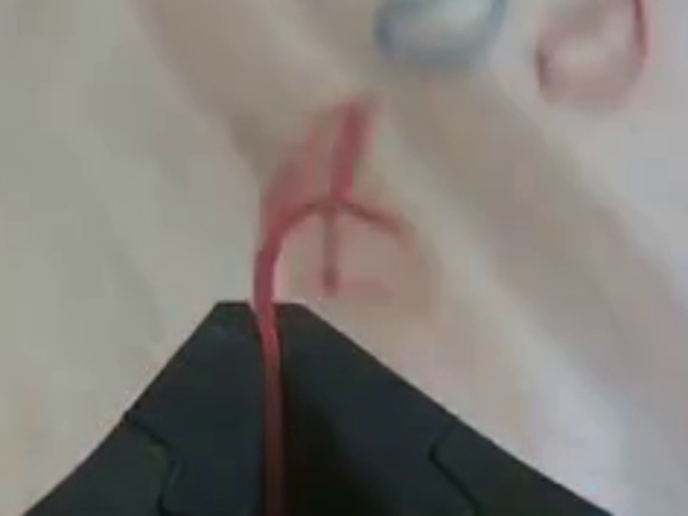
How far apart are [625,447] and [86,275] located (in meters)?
0.157

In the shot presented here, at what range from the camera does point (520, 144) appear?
11.66 inches

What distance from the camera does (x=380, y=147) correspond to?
300 mm

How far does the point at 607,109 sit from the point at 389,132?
6.4cm

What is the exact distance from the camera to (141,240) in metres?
0.293

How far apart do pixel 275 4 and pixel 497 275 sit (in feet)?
0.416

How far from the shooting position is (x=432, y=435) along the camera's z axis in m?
0.077

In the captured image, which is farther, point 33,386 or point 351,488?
point 33,386

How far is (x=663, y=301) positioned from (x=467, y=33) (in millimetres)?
105

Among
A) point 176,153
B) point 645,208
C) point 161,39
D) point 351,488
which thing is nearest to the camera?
point 351,488

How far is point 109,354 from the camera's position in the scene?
0.906ft

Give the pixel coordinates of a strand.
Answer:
(266, 432)

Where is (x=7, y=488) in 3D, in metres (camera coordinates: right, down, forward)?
(-0.094, 0.065, 0.260)

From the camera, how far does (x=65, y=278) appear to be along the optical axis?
0.289 metres

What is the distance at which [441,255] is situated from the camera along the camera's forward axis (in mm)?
282

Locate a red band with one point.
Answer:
(327, 214)

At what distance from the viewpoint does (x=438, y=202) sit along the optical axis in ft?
0.950

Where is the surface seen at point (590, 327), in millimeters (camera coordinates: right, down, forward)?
(63, 18, 269)

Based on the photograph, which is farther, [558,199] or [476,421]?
[558,199]
